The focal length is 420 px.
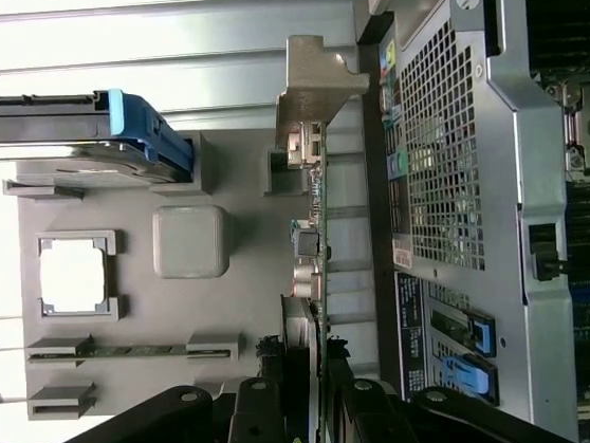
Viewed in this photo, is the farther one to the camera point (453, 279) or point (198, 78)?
point (198, 78)

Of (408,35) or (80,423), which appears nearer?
(408,35)

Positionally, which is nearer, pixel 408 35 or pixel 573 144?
pixel 408 35

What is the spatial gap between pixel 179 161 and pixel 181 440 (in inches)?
6.52

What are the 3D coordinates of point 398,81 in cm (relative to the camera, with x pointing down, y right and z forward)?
(-8.7, 6.4, 26.3)

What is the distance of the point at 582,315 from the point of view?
302mm

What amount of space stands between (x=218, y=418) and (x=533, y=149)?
0.132 meters

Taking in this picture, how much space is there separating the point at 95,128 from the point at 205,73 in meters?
0.173

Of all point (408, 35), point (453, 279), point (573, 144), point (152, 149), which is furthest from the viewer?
point (573, 144)

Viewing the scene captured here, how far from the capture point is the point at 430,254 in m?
0.231

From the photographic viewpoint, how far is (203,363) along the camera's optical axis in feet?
0.982

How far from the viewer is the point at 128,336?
29.7 cm

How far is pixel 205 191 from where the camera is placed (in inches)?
10.94

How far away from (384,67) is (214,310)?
8.18 inches

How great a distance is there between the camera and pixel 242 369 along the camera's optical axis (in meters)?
0.301

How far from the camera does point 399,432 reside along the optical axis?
84 mm

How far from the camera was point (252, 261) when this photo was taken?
303 millimetres

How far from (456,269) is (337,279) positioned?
124mm

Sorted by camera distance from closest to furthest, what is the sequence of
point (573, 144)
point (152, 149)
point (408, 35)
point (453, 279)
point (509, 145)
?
point (509, 145) → point (152, 149) → point (453, 279) → point (408, 35) → point (573, 144)

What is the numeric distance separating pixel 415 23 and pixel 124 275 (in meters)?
0.251

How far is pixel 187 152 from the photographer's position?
25.2 cm

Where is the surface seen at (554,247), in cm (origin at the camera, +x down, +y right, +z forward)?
(0.9, 9.0, 14.7)

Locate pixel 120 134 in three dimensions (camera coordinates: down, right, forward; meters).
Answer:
(-0.030, -0.061, 0.144)
